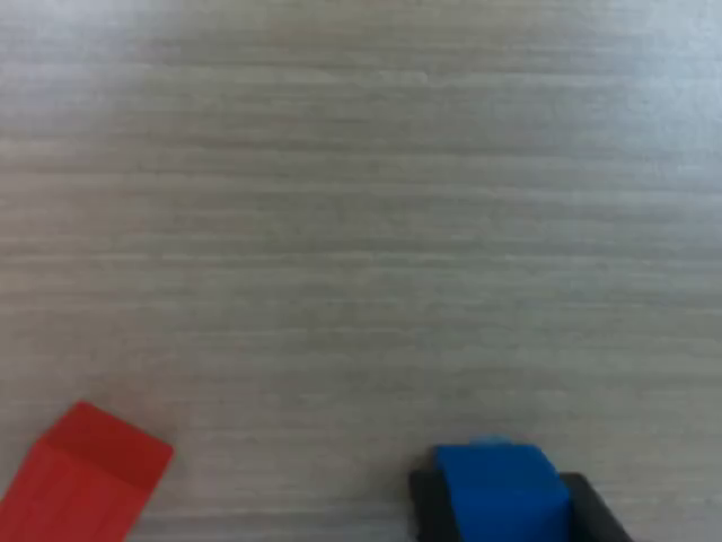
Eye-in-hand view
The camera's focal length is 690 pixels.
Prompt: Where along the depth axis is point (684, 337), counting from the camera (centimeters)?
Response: 17.2

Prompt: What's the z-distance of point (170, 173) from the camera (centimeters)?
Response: 15.6

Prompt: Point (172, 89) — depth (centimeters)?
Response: 15.4

